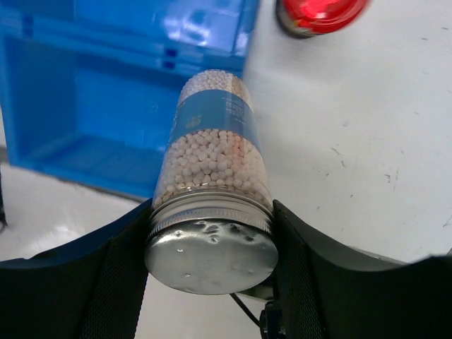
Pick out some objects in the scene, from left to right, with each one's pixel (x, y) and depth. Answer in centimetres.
- blue plastic box: [94, 115]; 39.4 cm
- blue plastic box: [206, 33]; 33.6 cm
- jar with red lid: [298, 18]; 20.6 cm

